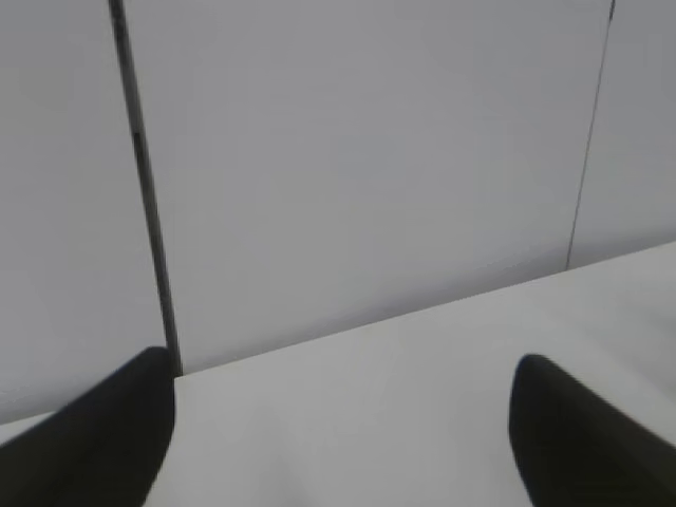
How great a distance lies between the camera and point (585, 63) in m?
0.434

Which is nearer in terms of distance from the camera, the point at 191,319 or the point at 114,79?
the point at 114,79

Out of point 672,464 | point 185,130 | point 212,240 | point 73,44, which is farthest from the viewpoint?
point 212,240

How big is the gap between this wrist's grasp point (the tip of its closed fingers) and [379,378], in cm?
25.6

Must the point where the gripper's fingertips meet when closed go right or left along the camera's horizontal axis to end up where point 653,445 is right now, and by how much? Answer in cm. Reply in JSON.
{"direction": "right", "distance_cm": 4.7}

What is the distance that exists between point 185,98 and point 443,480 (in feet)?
0.860

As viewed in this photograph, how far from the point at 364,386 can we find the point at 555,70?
0.958 feet

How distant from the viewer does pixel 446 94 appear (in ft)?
1.267

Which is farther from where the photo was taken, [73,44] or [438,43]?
[438,43]

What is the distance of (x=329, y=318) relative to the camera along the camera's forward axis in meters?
0.421

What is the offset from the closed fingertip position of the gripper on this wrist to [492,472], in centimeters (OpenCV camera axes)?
(8.5, 10.2, 17.5)

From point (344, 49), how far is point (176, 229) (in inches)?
6.25

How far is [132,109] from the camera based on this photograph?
296 mm

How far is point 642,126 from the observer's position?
0.495m

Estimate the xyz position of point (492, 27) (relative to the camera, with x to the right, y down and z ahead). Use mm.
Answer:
(112, -151, 381)

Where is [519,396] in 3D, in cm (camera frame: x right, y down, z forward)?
(4.0, 3.5, 11.4)

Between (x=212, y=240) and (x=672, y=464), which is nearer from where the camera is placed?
(x=672, y=464)

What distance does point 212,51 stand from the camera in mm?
302

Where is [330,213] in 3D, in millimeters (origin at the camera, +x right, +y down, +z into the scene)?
(-6, -16, 382)

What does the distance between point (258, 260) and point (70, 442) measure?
0.290 m

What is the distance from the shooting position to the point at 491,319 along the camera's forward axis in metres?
0.434

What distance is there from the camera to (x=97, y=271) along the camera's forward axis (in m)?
0.323

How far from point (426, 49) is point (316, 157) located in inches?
4.25

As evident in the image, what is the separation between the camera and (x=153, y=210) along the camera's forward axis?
322mm

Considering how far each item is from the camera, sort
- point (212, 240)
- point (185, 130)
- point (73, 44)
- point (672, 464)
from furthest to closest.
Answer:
point (212, 240)
point (185, 130)
point (73, 44)
point (672, 464)

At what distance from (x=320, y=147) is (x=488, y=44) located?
14.9 cm

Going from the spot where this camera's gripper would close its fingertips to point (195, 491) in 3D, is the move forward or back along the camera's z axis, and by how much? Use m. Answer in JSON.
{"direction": "forward", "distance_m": 0.163}
